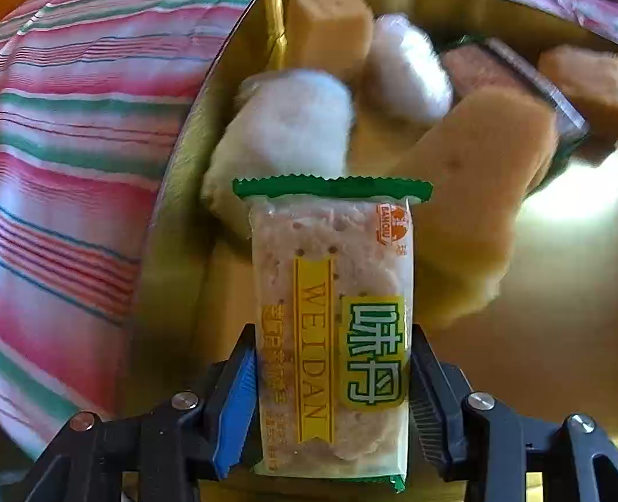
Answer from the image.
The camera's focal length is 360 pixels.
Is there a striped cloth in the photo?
Yes, there is.
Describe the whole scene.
A black gripper holds a clear snack packet with green ends and yellow labels above a shiny gold-coloured container. Several blurry items, including whitish and tan ones, lie inside the container. A striped cloth in pink, green and white is visible on the left.
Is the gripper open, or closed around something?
Closed around a packet.
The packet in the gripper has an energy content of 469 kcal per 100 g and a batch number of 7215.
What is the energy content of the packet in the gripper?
Its energy content is 469 kcal per 100 g.
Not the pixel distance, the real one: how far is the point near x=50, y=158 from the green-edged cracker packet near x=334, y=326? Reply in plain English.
Best guess: 21.9 centimeters.
